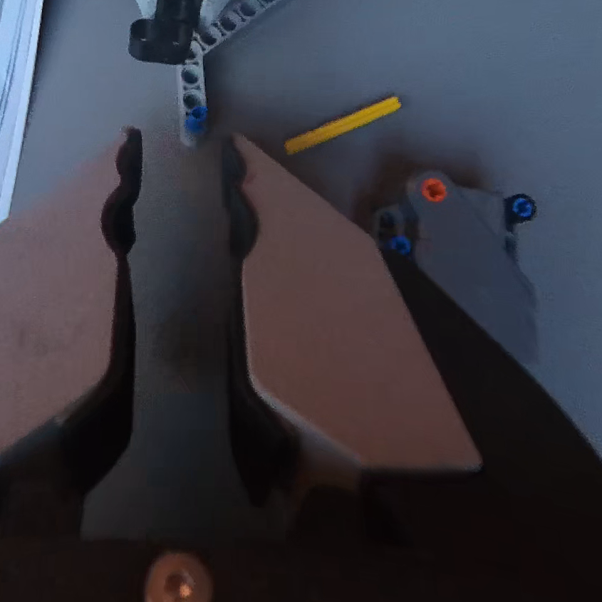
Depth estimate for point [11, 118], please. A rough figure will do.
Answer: About 14 centimetres.
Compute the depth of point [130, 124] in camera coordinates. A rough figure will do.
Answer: Its depth is about 16 centimetres.
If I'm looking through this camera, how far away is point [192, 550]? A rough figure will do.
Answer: About 6 centimetres.
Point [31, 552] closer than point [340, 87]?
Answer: yes
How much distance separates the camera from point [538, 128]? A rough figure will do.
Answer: The depth is 20 centimetres.
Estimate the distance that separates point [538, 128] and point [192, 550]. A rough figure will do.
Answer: It comes to 18 centimetres.
